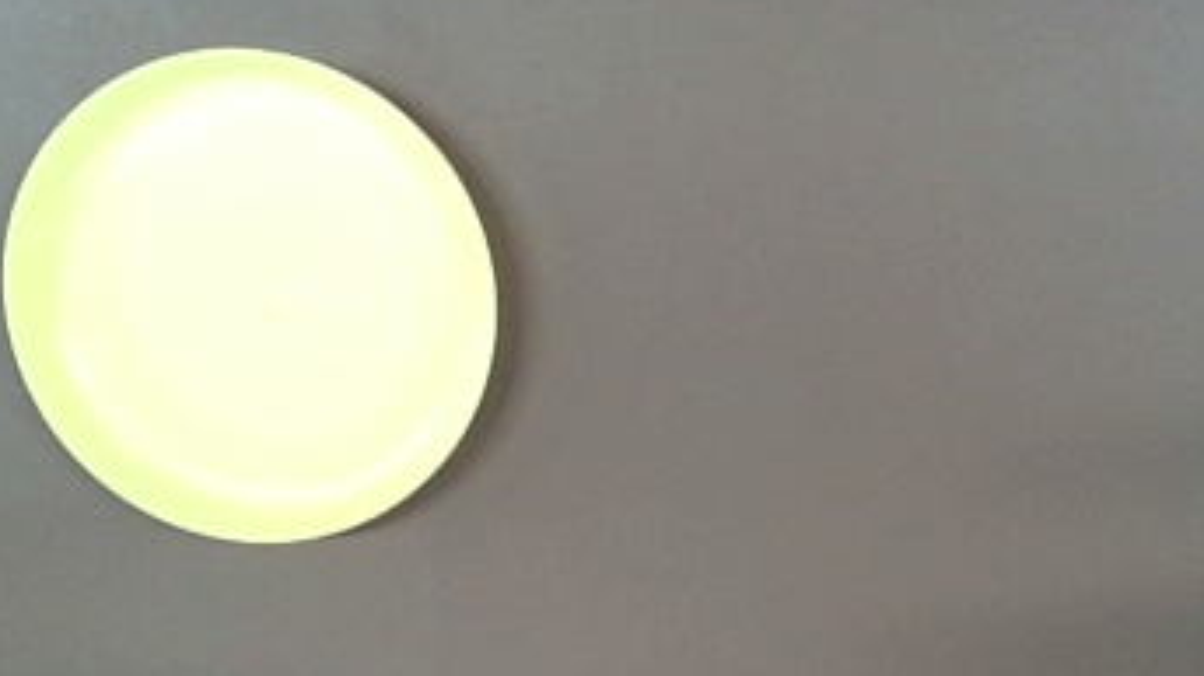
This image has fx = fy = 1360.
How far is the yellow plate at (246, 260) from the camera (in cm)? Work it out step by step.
Actual span ≈ 18.6 cm
Edge pixels: (250, 50), (250, 541)
Apparent span = 541 − 50 = 491 px
Distance from the camera = focal length × actual span / apparent span = 1360 × 18.6 / 491 = 51.5 cm
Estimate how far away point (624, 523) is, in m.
0.54
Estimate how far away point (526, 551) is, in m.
0.55
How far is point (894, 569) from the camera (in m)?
0.55
